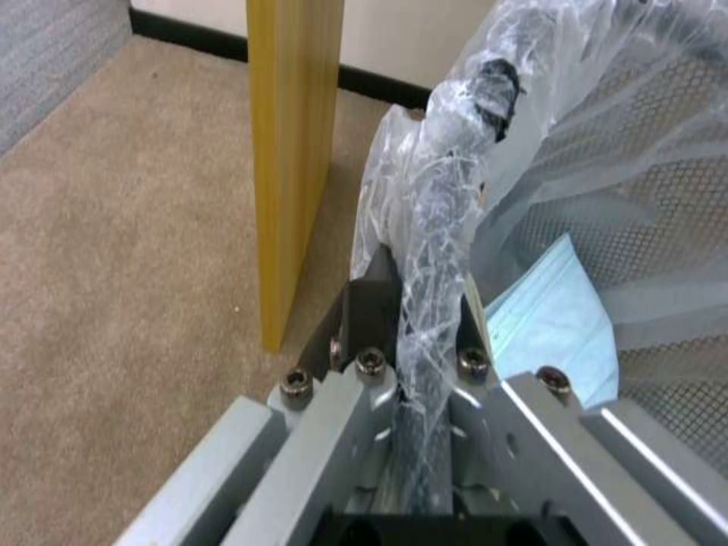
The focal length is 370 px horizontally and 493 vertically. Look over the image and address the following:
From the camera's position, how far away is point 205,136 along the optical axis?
0.760m

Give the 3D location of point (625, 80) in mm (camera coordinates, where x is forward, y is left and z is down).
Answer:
(162, -114, -63)

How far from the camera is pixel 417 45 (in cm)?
86.3

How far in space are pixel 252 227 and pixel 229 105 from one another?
1.015 feet

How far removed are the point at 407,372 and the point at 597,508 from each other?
4.9 cm

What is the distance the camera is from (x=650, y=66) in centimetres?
15.5

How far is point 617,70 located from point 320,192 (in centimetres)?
56.6

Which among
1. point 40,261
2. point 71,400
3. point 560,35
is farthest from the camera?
point 40,261

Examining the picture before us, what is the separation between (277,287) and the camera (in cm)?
44.6

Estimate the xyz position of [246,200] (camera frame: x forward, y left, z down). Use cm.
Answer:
(67.9, 21.6, -9.8)

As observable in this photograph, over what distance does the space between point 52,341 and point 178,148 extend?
13.96 inches

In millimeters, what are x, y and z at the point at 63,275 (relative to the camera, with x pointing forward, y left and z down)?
(534, 440, 4)

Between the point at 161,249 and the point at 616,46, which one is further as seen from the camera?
the point at 161,249

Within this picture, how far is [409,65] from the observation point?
2.916 feet

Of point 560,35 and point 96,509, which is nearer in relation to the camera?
point 560,35

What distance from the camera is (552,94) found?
0.126 meters

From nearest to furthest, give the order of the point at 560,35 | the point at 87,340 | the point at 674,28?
1. the point at 560,35
2. the point at 674,28
3. the point at 87,340

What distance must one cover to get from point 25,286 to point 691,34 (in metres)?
0.715

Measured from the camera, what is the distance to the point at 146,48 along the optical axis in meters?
0.910

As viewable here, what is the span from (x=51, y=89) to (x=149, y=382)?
61.5cm

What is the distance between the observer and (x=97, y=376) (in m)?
0.466

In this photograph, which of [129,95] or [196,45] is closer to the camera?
[129,95]

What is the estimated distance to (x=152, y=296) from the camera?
541 millimetres
